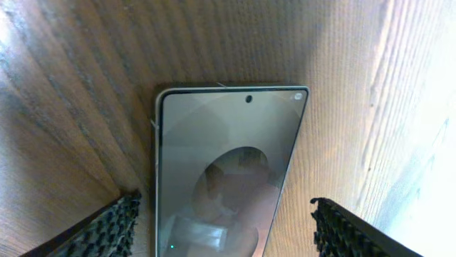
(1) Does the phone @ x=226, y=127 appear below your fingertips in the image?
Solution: no
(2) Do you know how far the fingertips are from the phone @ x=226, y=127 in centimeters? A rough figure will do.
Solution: 4
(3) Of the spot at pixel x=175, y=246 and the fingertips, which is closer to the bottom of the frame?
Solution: the spot at pixel x=175, y=246
